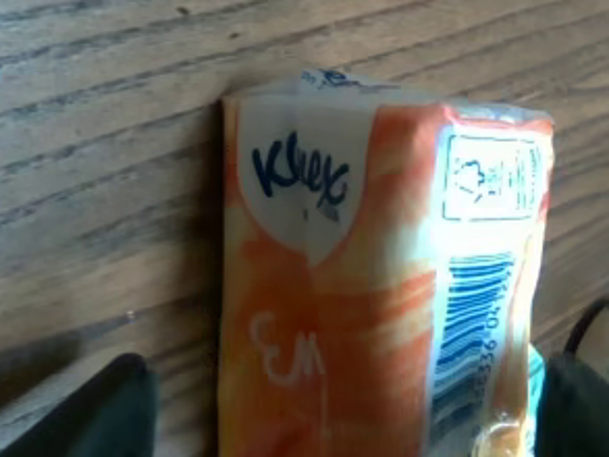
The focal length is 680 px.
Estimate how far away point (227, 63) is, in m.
0.118
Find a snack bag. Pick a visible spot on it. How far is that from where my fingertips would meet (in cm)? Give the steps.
Where the fingertips would meet: at (330, 389), depth ≈ 9.5 cm
Snack bag: at (387, 177), depth ≈ 8.2 cm
Ahead = object depth - fingertip depth = 8.2 - 9.5 = -1.3 cm
Right of the fingertips ≈ 0.7 cm
Down from the fingertips ≈ -3.0 cm
Straight-line distance = √(ahead² + right² + down²) = √((-1.3)² + 0.7² + (-3.0)²) = 3.3 cm
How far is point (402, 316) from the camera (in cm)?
8.3
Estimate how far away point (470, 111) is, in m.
0.086
